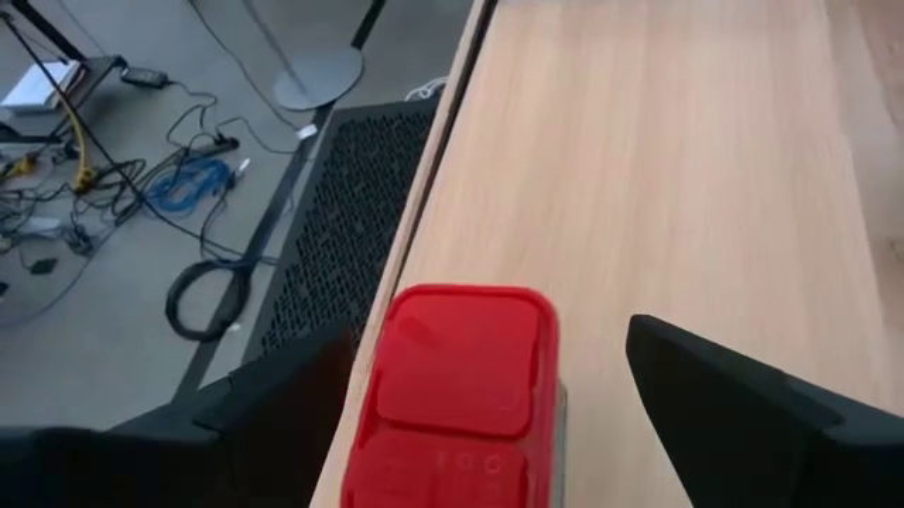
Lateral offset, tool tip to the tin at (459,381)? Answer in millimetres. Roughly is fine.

9 mm to the left.

